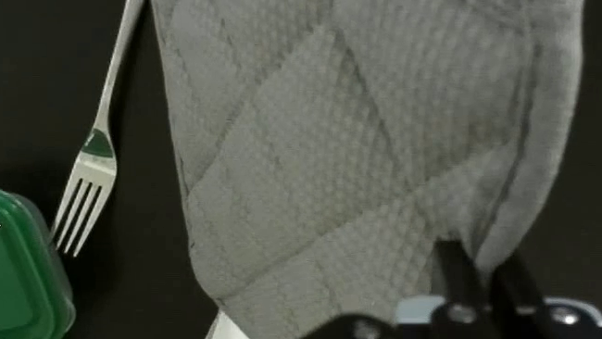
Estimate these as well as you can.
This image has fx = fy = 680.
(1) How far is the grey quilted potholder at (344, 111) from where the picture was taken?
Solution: 18.4 cm.
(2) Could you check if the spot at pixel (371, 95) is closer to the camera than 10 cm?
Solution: No.
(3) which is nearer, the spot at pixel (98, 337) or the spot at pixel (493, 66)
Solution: The spot at pixel (493, 66).
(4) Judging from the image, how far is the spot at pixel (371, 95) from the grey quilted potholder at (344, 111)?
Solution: 1.2 cm.
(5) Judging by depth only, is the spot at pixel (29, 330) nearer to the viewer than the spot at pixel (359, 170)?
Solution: No.
